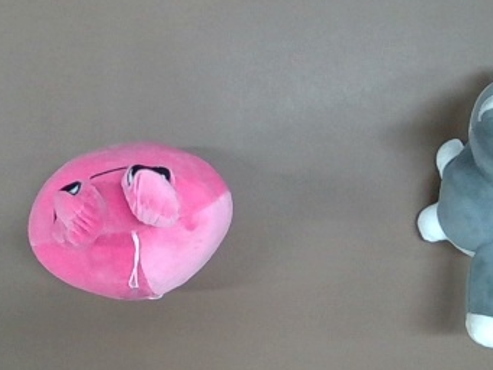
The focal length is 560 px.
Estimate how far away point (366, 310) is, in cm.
62.2
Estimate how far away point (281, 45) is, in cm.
59.3
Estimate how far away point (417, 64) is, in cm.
59.8
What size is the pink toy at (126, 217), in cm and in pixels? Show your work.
Actual size ≈ 16.5 cm
Opposite edges: (39, 193), (218, 244)
Size in pixels = sqrt((218 - 39)^2 + (244 - 193)^2) = 186 px
